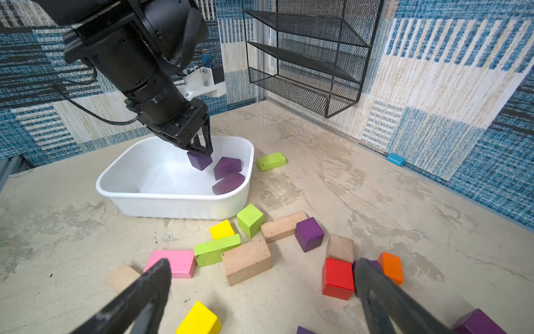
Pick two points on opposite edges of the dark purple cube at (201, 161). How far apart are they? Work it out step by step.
Real size ≈ 3.8 cm
Opposite edges: (189, 160), (210, 163)
Size in the image = √((210 − 189)² + (163 − 160)²) = 21 px
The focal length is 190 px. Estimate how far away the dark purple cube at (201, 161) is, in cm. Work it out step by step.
Distance = focal length × real size ÷ size in the image = 190 × 3.8 ÷ 21 = 34.4 cm
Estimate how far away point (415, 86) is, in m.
0.387
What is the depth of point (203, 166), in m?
0.348
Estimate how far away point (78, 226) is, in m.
0.310
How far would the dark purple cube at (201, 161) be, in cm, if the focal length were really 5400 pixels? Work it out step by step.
Distance = focal length × real size ÷ size in the image = 5400 × 3.8 ÷ 21 = 977.1 cm
